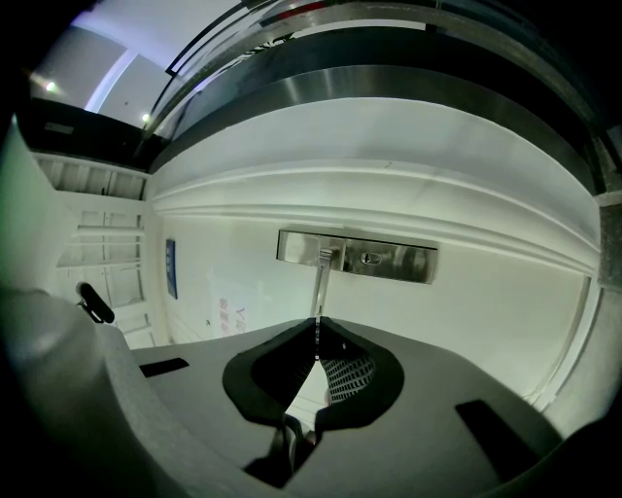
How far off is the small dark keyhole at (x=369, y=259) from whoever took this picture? 10.3in
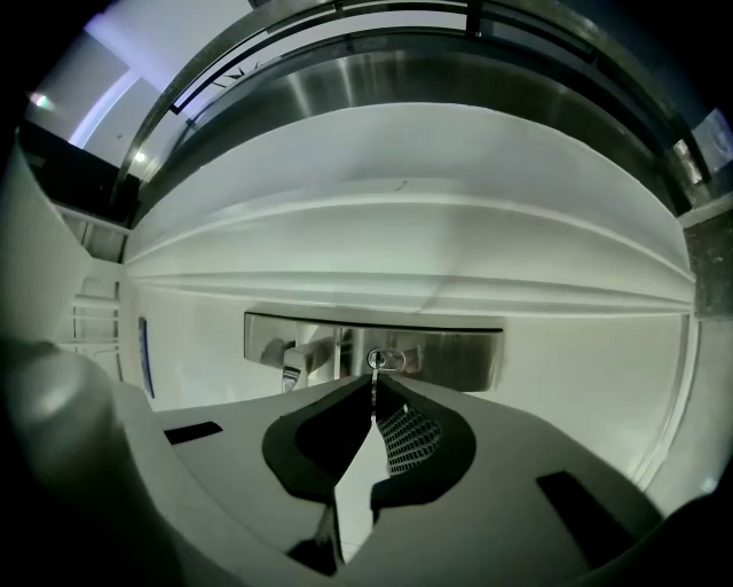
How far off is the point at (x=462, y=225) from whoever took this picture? 5.1in
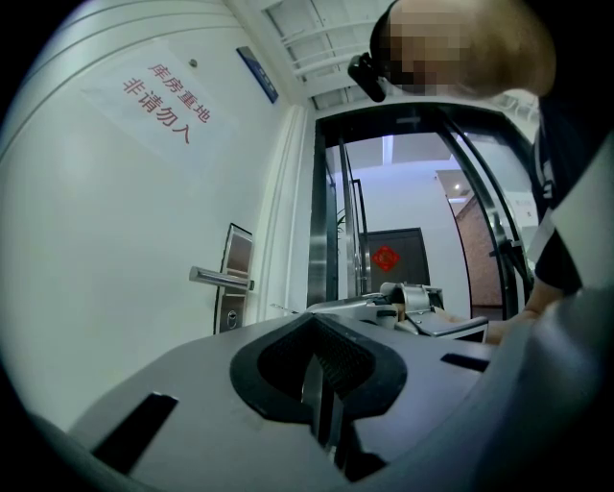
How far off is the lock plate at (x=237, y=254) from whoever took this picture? 12.2in
